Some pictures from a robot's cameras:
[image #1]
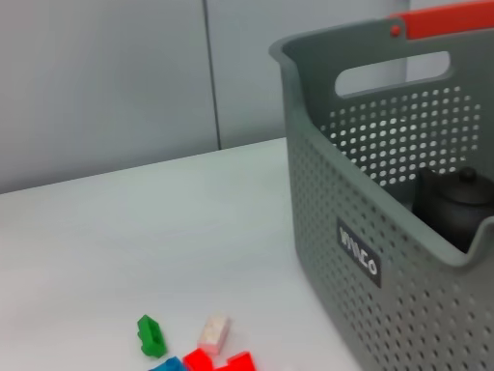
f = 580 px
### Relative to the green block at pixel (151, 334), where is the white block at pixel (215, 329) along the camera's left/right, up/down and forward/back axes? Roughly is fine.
Right 0.05 meters; up 0.00 meters; forward 0.00 meters

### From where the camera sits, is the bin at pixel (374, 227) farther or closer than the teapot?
Closer

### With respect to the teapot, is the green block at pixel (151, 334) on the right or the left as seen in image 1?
Left

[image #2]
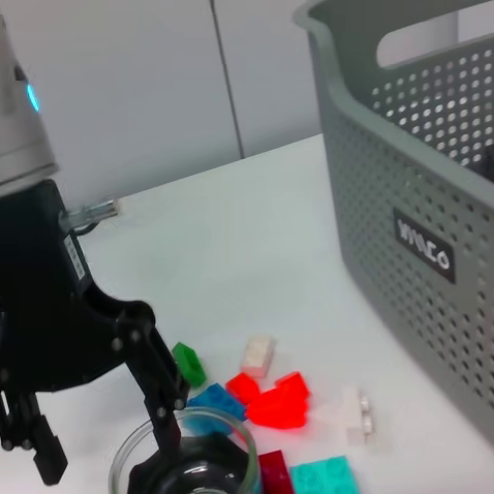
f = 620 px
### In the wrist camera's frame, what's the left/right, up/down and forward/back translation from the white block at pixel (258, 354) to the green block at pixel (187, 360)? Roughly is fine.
Left 0.05 meters; down 0.00 meters; forward 0.00 meters

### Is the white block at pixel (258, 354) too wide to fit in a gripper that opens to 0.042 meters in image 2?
No

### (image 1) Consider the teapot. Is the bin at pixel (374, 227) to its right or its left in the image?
Left

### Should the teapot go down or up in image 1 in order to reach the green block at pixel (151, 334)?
Down

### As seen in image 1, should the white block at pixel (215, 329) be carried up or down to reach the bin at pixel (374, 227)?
Up

